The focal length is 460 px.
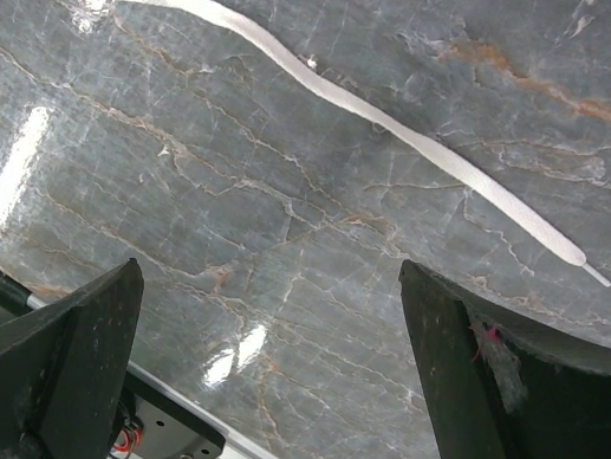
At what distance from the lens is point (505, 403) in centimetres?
8.7

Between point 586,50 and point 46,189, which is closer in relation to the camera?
point 586,50

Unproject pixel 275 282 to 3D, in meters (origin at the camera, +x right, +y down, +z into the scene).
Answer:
(-0.016, 0.028, 0.250)

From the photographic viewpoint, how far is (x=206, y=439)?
33.1 cm

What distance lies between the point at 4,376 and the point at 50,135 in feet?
0.59

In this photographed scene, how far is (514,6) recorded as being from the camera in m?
0.16

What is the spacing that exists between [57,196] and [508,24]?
0.740 ft

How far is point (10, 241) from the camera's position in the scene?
0.26 meters

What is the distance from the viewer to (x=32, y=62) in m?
0.20

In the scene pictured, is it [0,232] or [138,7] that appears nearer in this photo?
[138,7]

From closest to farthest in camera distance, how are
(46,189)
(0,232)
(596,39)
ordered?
(596,39)
(46,189)
(0,232)

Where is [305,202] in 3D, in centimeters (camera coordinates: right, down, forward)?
(0.0, -1.3, 21.9)

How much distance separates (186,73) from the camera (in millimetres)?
192

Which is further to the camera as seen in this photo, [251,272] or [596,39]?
[251,272]

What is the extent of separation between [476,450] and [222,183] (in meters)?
0.16

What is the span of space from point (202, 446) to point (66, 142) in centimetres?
23.8

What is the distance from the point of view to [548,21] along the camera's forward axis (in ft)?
0.54

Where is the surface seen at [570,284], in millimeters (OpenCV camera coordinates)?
(124, 26, 224)

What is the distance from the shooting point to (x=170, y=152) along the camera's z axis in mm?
214

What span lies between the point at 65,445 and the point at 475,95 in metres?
0.17

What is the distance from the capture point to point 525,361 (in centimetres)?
8.0

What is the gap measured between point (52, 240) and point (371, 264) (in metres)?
0.18

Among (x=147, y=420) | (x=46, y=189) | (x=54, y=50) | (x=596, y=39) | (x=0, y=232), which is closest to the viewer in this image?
(x=596, y=39)
